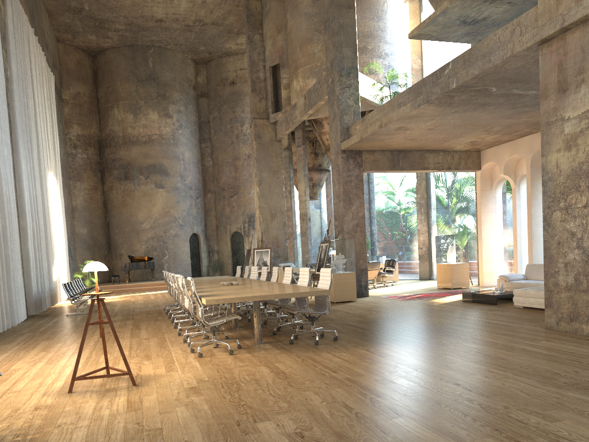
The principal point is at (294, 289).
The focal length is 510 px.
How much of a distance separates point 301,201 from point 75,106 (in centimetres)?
1268

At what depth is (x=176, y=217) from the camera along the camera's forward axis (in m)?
25.1

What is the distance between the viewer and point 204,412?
413 cm

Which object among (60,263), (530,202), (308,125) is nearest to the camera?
(530,202)

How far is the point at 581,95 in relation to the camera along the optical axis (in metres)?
6.25

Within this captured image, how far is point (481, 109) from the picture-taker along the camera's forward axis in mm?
9828

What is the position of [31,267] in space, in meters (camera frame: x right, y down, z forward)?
(-6.69, -0.55, 12.85)

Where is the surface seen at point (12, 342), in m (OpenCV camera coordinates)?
(-4.86, 0.92, 8.71)

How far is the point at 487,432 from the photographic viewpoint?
3.34m

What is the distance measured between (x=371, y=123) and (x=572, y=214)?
6.33 meters

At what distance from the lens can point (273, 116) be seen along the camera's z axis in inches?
758

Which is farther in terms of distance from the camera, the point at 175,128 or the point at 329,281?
the point at 175,128

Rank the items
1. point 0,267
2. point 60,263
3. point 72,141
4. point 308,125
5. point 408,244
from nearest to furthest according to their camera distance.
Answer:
point 0,267
point 60,263
point 308,125
point 72,141
point 408,244

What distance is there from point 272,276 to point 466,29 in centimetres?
739

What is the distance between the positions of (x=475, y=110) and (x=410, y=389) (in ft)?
24.4

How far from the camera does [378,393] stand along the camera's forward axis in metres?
4.39

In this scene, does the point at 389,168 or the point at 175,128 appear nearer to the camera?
the point at 389,168

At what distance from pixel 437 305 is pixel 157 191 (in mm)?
17733

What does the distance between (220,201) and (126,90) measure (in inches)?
272

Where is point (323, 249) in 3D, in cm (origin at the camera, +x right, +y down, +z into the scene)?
(295, -405, 5132)

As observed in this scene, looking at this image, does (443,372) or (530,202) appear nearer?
(443,372)

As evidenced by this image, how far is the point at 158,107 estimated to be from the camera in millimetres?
24470

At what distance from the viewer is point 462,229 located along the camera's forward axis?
39.0 m
